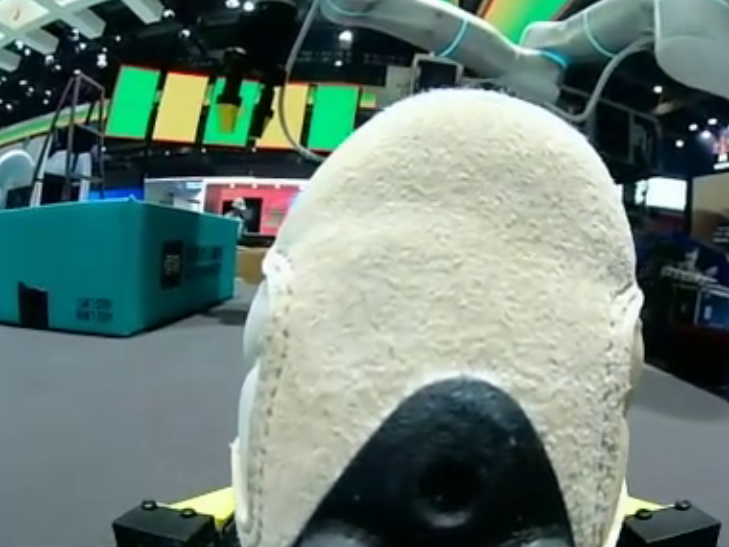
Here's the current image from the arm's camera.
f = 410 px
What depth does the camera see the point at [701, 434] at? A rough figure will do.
197 millimetres.
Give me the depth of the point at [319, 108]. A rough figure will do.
5020 millimetres.
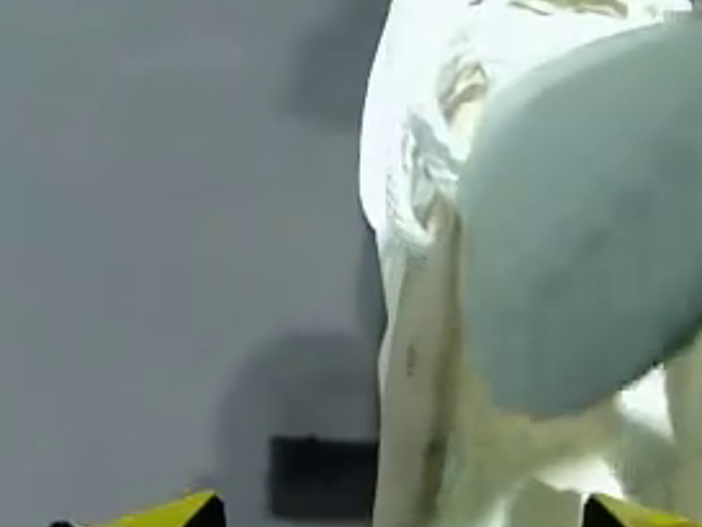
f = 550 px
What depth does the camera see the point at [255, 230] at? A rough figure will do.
191 millimetres.
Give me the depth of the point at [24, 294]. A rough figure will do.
201 millimetres.
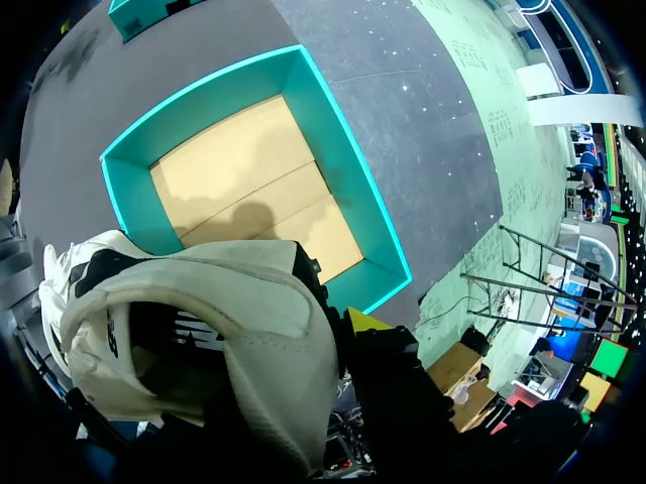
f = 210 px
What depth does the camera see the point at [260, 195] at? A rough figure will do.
340 millimetres.
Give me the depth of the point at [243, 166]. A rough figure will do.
322 millimetres.
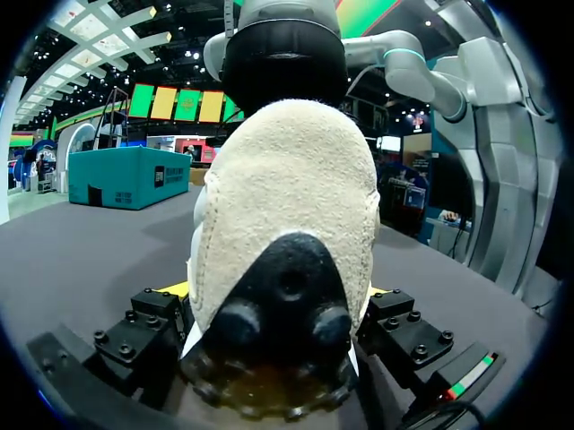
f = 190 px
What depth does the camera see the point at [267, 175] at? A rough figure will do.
63 millimetres.
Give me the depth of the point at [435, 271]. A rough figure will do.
196 millimetres.
